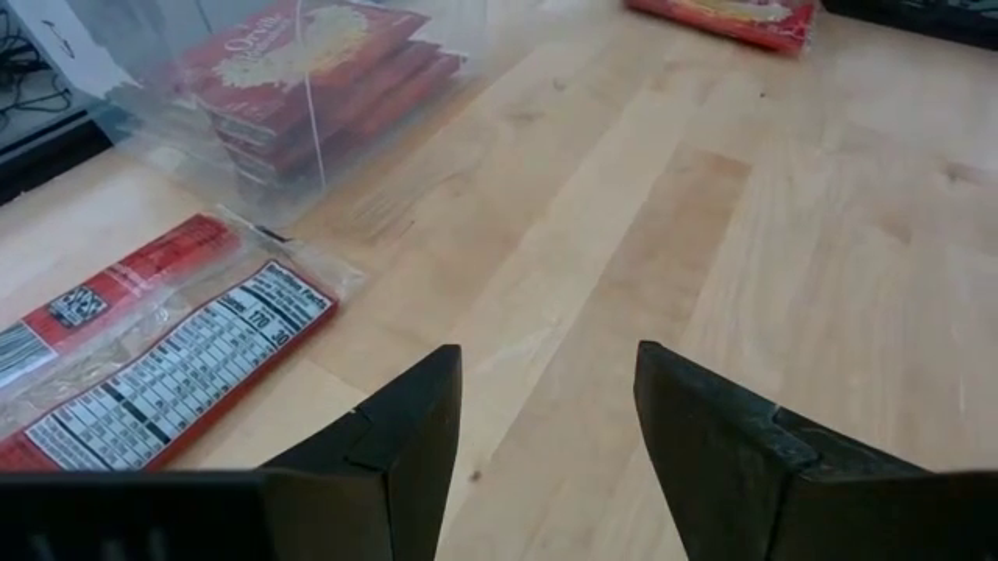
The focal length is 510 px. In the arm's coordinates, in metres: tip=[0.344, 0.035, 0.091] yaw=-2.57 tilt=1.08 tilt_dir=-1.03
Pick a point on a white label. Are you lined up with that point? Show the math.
White label: pixel (116, 426)
Where the gripper would land, going straight down: (512, 518)
Offset right in the image ≈ -0.145 m
Offset up in the image ≈ 0.023 m
Image right, in the arm's axes = (cos(yaw), sin(yaw)) = (cos(-2.57), sin(-2.57)) = (-0.841, -0.541)
Image up, in the arm's axes = (-sin(yaw), cos(yaw)) = (0.541, -0.841)
Move = offset right × image right + offset up × image up = -0.145 × (-0.841, -0.541) + 0.023 × (0.541, -0.841) = (0.134, 0.059) m
Goal = tip + move = (0.344, 0.035) + (0.134, 0.059) = (0.478, 0.094) m
Length of the move = √(0.134² + 0.059²) = 0.146 m
Lined up (within 0.02 m)? 0.146 ≥ 0.02, so no
